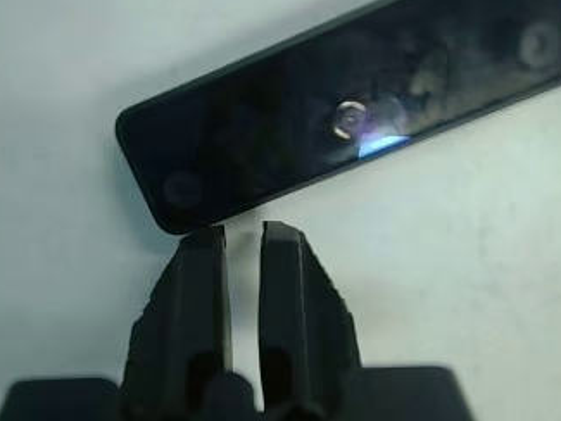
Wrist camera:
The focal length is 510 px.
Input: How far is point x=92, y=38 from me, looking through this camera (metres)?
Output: 0.113
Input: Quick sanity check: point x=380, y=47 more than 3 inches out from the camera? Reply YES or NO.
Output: YES.
